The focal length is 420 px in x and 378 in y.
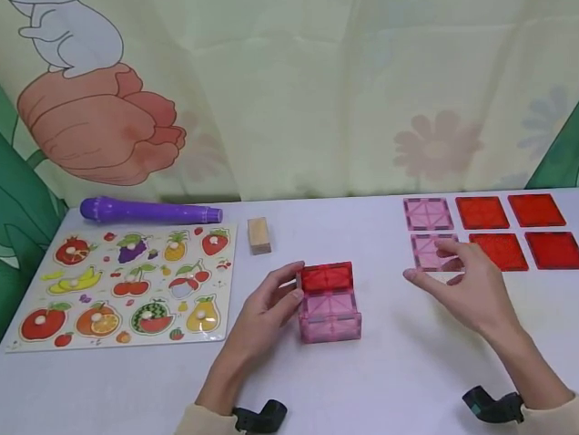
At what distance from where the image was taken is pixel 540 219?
682 millimetres

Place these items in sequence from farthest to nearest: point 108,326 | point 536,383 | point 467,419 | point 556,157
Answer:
point 556,157 > point 108,326 > point 467,419 > point 536,383

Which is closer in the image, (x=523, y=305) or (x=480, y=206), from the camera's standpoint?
(x=523, y=305)

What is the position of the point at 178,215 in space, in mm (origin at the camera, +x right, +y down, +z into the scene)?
(-186, -5, 740)

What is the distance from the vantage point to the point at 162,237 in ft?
2.386

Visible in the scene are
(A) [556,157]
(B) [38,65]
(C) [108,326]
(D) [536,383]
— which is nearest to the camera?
(D) [536,383]

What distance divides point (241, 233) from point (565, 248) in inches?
20.61

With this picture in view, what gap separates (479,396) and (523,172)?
0.461 m

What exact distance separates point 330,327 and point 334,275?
8.1 centimetres

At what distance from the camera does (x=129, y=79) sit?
0.611 meters

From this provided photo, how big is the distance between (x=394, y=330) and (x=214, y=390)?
25.1 centimetres

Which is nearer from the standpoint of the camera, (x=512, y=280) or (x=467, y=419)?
(x=467, y=419)

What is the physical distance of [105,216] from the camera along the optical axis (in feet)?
2.446

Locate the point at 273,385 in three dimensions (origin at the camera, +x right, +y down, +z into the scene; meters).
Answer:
(-0.019, 0.234, 0.550)

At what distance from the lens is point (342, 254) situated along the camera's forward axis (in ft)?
2.224

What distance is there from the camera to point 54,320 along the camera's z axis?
64.0 cm

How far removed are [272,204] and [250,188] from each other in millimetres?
50

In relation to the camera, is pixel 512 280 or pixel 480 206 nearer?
pixel 512 280

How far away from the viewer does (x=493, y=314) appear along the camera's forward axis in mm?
438

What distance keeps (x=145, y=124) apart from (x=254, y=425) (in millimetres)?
494

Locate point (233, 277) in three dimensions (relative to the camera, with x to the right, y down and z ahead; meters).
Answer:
(-0.085, 0.101, 0.667)

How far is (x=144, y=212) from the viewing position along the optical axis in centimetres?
74.8

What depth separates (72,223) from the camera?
2.547 ft
